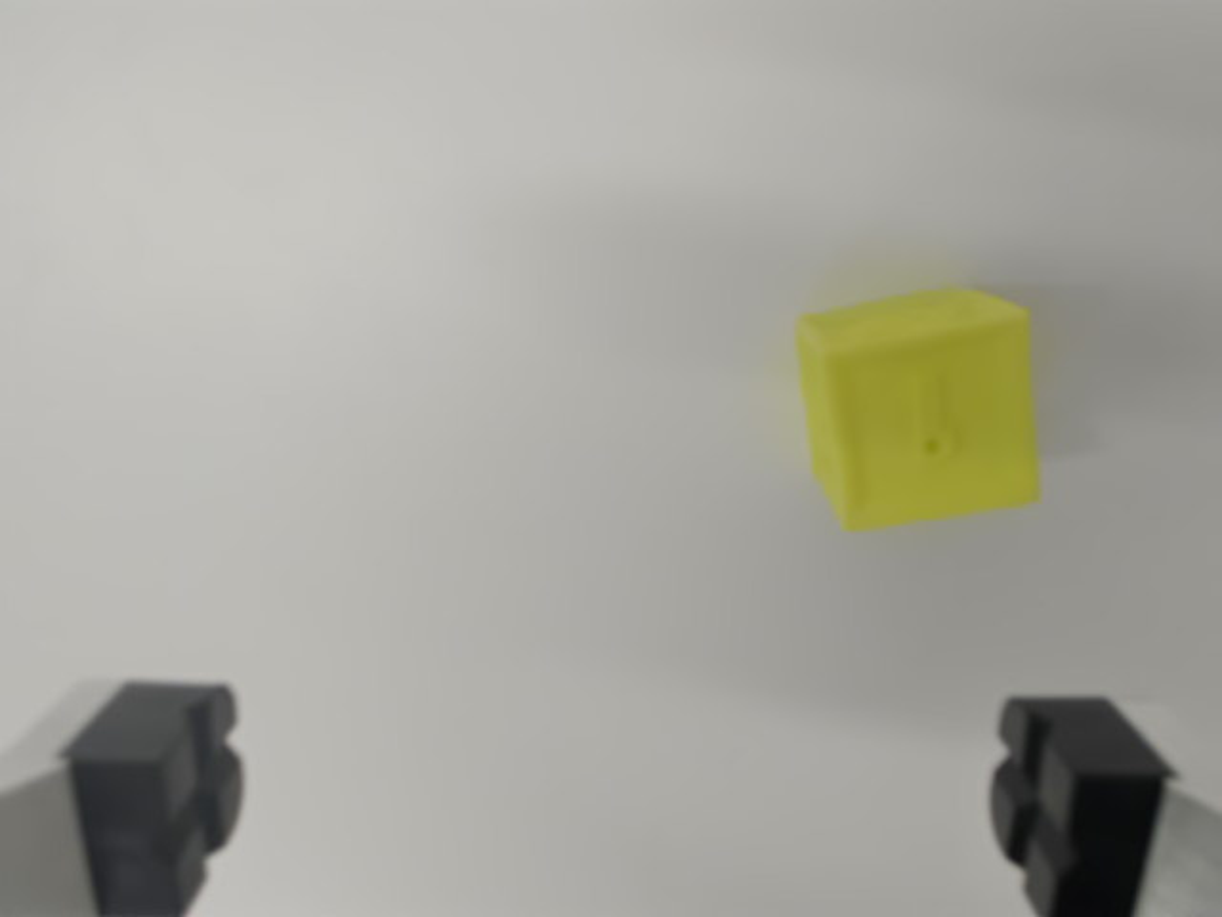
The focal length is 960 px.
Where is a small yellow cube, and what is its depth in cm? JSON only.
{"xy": [913, 381], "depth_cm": 26.4}
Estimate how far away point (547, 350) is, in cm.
31.2
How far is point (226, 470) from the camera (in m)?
0.33
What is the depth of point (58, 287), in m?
0.31
